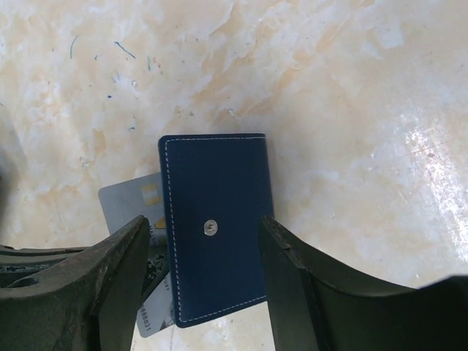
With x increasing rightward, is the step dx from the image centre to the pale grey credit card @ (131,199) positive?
no

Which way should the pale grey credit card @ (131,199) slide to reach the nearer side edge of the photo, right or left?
left

